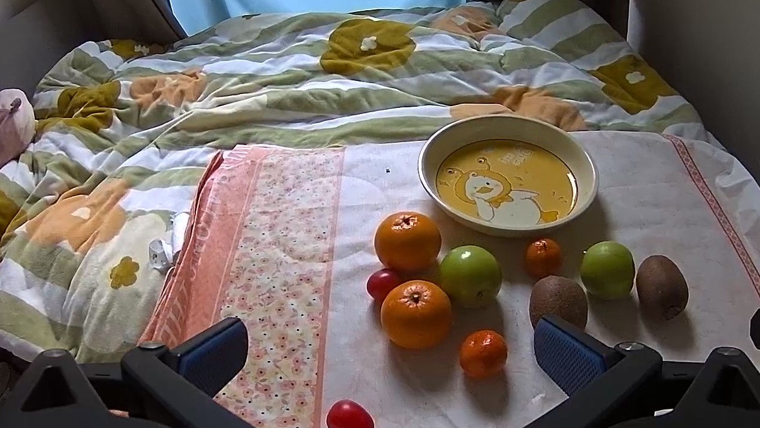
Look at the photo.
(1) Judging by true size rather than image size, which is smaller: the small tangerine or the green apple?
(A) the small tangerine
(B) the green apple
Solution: A
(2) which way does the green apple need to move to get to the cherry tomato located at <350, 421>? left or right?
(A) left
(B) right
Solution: A
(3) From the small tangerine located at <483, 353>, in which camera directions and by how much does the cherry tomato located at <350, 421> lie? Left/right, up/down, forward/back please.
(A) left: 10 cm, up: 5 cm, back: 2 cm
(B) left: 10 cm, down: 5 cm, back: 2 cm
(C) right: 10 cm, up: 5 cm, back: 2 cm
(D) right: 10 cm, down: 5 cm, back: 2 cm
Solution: B
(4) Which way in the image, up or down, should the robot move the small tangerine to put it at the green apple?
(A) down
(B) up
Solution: B
